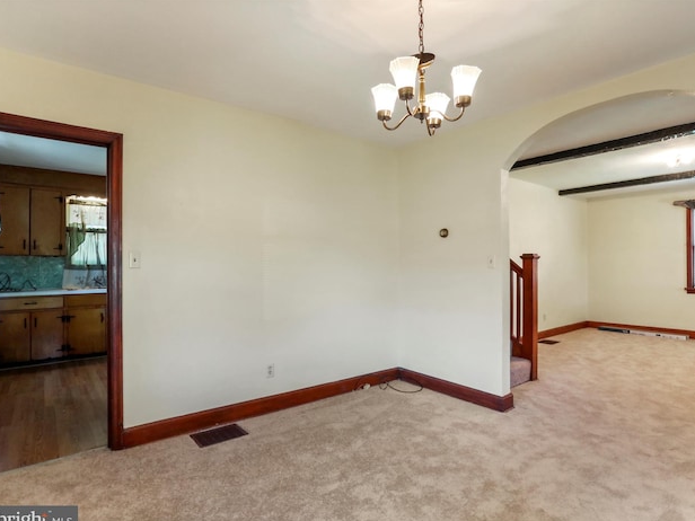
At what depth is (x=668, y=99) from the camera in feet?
9.66

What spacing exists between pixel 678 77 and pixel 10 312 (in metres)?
6.63

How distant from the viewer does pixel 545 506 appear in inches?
77.1

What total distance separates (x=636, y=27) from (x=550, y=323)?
533cm

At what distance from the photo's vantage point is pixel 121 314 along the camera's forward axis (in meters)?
2.60

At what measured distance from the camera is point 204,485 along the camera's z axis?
216 centimetres

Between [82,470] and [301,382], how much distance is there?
1.64 metres

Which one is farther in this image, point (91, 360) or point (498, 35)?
point (91, 360)

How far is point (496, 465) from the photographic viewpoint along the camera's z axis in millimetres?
2363

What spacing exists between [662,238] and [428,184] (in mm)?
5380

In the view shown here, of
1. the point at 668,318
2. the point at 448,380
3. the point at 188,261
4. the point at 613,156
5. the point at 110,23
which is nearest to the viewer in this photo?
the point at 110,23

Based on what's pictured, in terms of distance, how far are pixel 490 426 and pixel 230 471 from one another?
1.89m

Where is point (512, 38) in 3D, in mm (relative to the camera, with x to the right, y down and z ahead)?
(913, -1223, 2128)

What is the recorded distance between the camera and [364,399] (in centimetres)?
352

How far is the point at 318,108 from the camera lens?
3129 millimetres

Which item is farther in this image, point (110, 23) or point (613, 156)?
point (613, 156)

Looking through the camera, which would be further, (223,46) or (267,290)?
(267,290)

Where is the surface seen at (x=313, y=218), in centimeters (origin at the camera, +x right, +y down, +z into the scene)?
(-32, -39, 355)

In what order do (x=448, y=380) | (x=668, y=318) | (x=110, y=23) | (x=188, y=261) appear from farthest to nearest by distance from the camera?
1. (x=668, y=318)
2. (x=448, y=380)
3. (x=188, y=261)
4. (x=110, y=23)

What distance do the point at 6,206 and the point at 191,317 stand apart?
3817 mm

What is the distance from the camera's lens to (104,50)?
2.28 metres

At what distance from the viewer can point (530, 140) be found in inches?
124

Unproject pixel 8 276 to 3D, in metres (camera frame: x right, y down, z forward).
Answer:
(-4.41, 0.21, 5.05)
